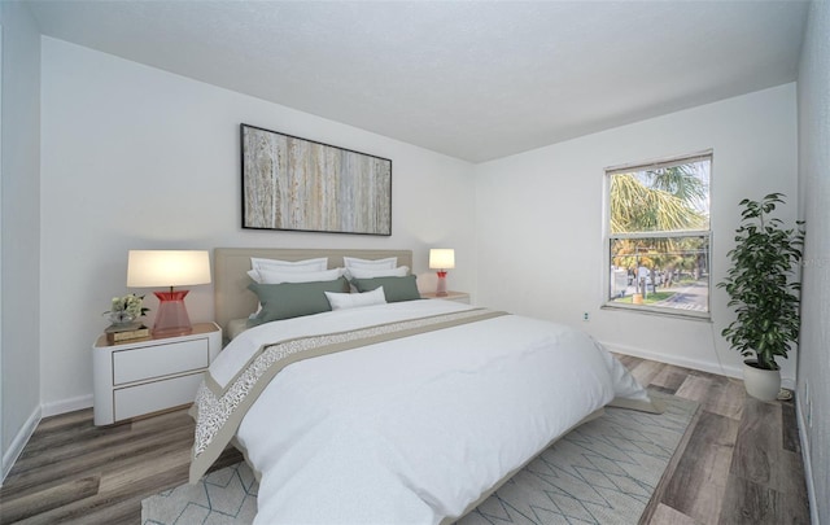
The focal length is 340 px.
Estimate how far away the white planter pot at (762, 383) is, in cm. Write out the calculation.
Endpoints: (756, 360), (756, 399)
True size ≈ 30.1 cm
Size in pixels = 399 − 360 = 39 px
Depth = focal length × true size / size in pixels = 340 × 30.1 / 39 = 262.4 cm
